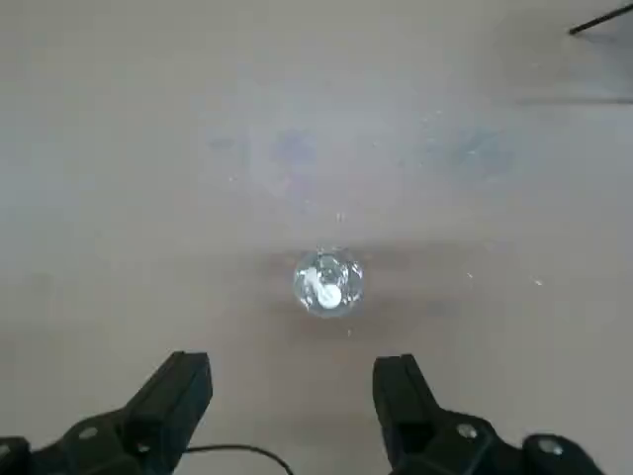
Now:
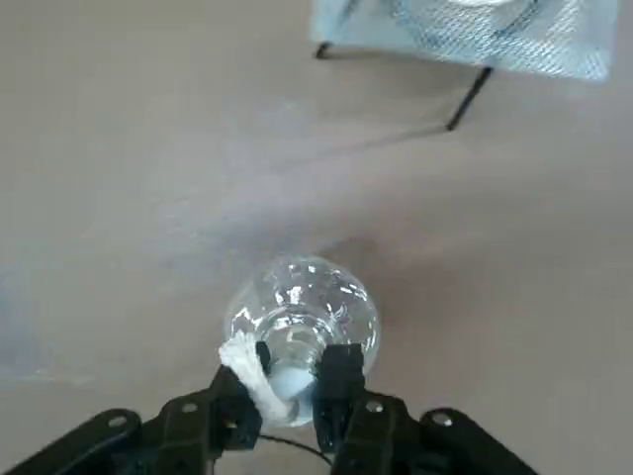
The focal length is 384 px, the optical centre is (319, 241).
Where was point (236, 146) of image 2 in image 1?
[498, 85]
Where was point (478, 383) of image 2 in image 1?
[611, 289]
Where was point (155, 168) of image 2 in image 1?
[439, 85]
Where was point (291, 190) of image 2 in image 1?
[525, 123]
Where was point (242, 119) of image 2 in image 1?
[507, 67]
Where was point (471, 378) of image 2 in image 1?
[607, 284]
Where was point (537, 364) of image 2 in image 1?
out of view
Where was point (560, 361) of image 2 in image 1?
out of view
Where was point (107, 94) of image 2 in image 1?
[422, 27]
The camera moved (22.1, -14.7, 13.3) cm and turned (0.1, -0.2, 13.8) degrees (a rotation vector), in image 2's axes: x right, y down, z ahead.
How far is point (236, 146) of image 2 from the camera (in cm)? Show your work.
Match in image 1: (498, 85)
Lens distortion: small
With the camera's turn undone = (498, 85) rotated by (-0.1, 0.2, -13.8) degrees = (457, 47)
Disparity in x = 457 - 236 = 221 px
Pixels from centre = 457 - 319 = 138 px
Depth = (focal length * move right - pixels from centre * move ahead) / disparity = (384 * 22.1 - 138 * 13.3) / 221 = (8486.4 - 1835.4) / 221 = 6651 / 221 = 30.1 cm
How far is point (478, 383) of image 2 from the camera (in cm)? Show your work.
Match in image 1: (611, 289)
Lens distortion: small
With the camera's turn undone = (611, 289) rotated by (-0.1, 0.2, -13.8) degrees = (616, 218)
Disparity in y = 218 - 383 = -165 px
Pixels from centre = 218 - 241 = -23 px
Depth = (focal length * move down - pixels from centre * move ahead) / disparity = (384 * (-14.7) - (-23) * 13.3) / (-165) = (-5644.8 - (-305.9)) / (-165) = -5338.9 / (-165) = 32.4 cm
